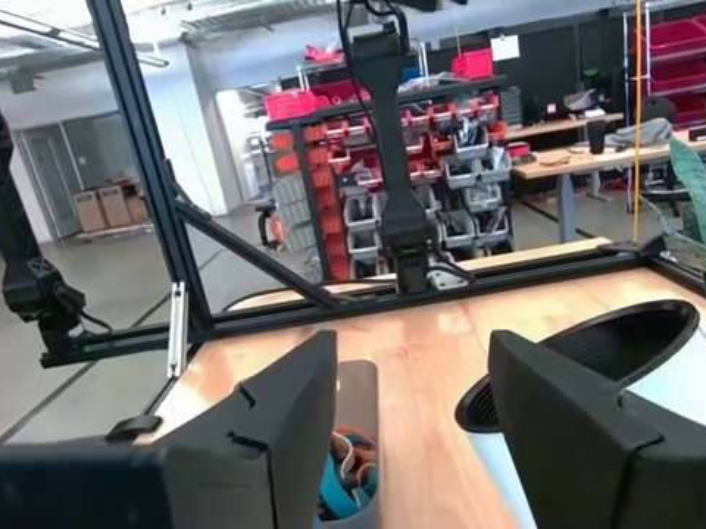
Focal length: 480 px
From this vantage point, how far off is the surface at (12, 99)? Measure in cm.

~484.3 cm

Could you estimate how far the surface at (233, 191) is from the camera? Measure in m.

~5.290 m

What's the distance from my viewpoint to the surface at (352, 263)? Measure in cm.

~262.9 cm

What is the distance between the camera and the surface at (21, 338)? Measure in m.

~3.633 m

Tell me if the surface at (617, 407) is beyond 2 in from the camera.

Yes

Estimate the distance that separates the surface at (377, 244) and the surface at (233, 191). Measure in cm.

~320.3 cm

